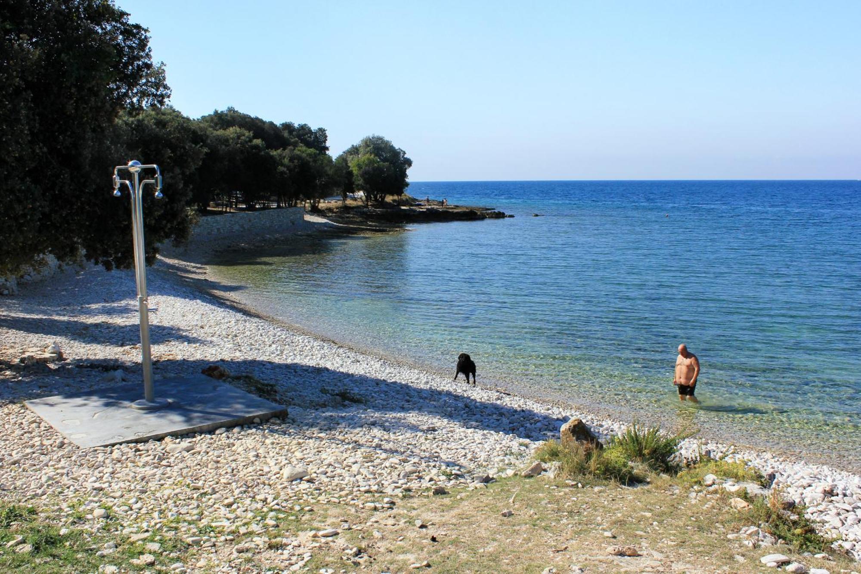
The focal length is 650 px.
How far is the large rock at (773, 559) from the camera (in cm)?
623.8
